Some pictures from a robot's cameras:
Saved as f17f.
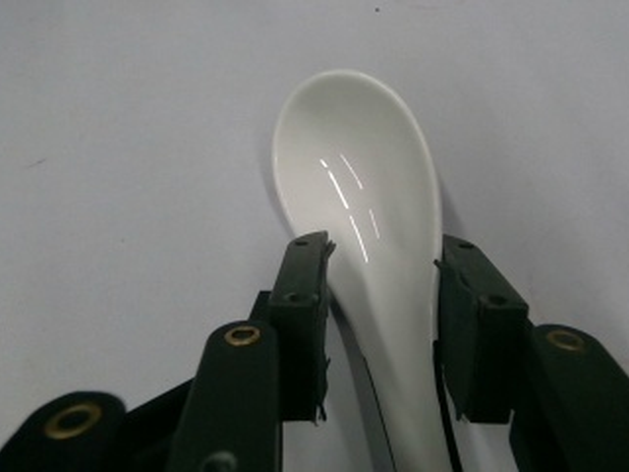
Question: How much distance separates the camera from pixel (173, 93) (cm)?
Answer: 13.6

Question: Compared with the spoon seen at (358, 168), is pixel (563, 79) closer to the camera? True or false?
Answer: false

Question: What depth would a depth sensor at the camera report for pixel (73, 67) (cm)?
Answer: 14.1

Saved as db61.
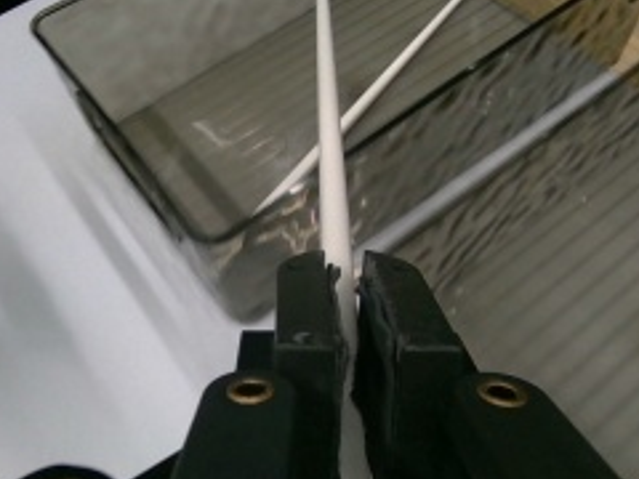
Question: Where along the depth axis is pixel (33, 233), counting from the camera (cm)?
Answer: 29.1

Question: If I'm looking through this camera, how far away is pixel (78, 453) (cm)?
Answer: 23.2

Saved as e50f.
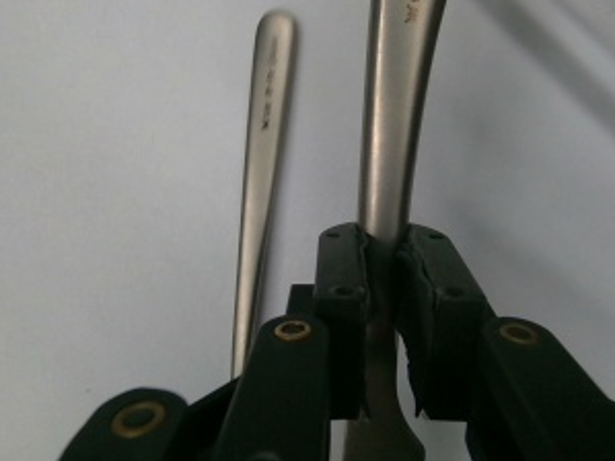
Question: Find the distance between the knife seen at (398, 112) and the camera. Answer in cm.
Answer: 8.0

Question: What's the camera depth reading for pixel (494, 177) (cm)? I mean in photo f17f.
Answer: 12.0

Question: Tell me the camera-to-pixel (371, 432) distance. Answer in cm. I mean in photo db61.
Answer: 8.1

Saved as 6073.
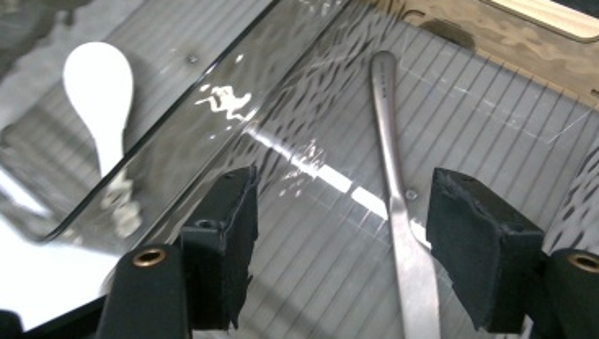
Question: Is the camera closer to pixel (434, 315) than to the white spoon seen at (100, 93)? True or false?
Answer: true

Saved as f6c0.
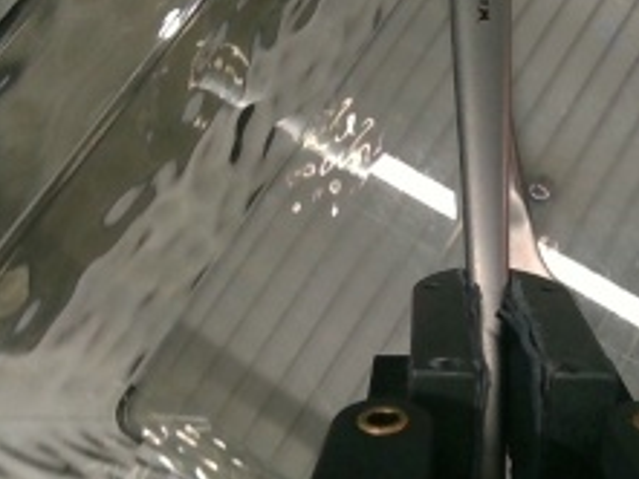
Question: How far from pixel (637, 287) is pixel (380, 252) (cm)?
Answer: 7.7

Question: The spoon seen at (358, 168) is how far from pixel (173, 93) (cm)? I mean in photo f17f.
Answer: 7.2

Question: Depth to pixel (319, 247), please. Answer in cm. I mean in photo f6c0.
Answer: 19.5

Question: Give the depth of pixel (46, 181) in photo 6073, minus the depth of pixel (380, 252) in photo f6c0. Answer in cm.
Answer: 4.8

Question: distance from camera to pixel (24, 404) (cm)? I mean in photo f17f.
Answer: 10.7

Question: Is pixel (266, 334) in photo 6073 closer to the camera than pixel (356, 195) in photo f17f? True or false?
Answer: false

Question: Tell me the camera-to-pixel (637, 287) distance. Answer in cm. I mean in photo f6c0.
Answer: 17.1

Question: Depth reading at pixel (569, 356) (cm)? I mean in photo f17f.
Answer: 5.8

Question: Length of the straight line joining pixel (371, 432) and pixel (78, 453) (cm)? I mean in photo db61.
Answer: 19.5

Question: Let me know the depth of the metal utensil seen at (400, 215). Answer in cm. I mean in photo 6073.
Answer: 20.2

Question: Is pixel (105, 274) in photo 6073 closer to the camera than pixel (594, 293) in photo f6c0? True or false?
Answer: false

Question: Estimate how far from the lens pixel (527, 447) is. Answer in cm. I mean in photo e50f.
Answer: 4.9

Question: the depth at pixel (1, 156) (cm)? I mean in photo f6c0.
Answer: 15.9

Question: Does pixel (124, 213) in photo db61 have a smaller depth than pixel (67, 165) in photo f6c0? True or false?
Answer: false

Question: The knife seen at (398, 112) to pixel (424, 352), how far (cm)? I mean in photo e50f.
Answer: 4.2

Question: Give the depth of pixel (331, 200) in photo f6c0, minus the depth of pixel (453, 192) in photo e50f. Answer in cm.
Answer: 6.3

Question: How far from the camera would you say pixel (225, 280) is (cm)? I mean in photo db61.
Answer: 21.7

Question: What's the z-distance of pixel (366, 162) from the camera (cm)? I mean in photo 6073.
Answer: 21.9

